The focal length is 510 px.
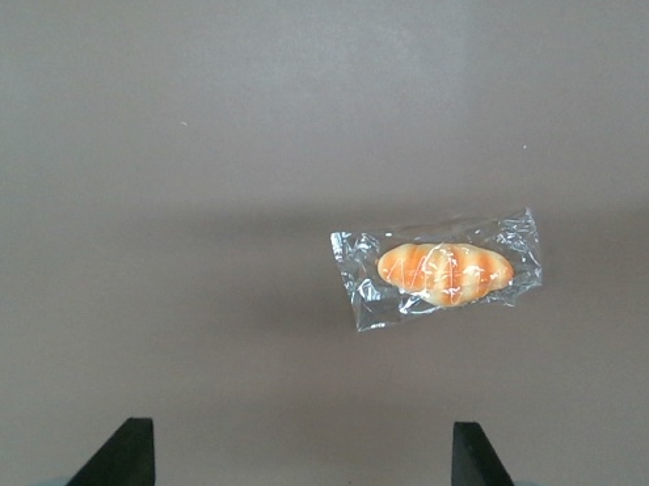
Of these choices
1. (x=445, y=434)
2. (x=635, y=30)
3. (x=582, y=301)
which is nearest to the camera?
(x=635, y=30)

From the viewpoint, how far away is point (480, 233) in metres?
0.509

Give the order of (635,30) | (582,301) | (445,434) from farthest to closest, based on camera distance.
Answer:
1. (445,434)
2. (582,301)
3. (635,30)

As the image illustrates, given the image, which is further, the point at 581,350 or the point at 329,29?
the point at 581,350

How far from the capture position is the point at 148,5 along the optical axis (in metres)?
0.477

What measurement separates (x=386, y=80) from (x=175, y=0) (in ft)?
0.693

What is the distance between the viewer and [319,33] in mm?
478

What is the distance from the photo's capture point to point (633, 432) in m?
0.562

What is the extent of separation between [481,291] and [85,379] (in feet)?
1.432

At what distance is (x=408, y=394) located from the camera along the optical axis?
0.559 m

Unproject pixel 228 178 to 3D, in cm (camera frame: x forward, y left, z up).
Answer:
(51.2, 9.6, 6.4)

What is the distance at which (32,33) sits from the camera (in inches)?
19.14

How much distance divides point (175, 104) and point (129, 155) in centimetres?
7.0

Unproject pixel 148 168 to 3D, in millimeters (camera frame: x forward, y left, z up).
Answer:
(513, 176, 75)

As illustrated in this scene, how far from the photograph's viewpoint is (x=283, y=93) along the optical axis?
1.613ft

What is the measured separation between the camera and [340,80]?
0.487 m

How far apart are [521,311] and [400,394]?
6.26 inches

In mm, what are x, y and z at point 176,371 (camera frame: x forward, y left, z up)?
(561, 162, -141)

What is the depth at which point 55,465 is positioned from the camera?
1.943ft

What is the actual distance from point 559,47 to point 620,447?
0.443m

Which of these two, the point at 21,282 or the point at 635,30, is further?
the point at 21,282

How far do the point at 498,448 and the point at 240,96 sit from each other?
1.556 ft

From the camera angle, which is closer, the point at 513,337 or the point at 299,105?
the point at 299,105
